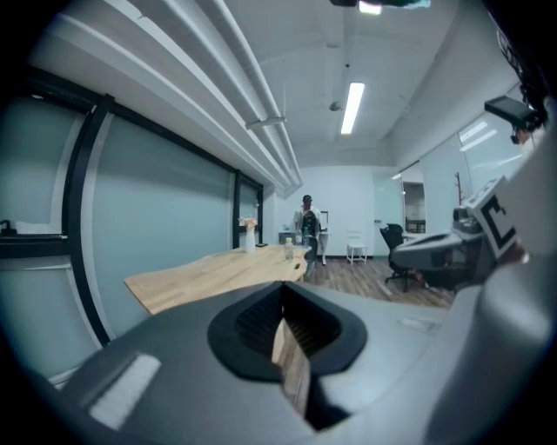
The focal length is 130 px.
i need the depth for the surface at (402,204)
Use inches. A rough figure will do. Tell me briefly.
The range from the camera to the surface at (402,204) is 114 inches.
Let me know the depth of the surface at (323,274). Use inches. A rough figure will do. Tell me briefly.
Relative to the camera, the surface at (323,274) sits at a depth of 95 inches.
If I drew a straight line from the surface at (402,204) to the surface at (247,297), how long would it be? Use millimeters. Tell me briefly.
Measured in 3D, the distance from the surface at (402,204) to the surface at (247,297) is 4446 millimeters.
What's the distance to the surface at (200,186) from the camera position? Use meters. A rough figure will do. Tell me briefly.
In this image, the depth of the surface at (200,186) is roughly 1.29 meters.
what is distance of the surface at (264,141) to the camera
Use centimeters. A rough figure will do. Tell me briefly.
The depth of the surface at (264,141) is 149 centimeters.
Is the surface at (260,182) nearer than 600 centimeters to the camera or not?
Yes.
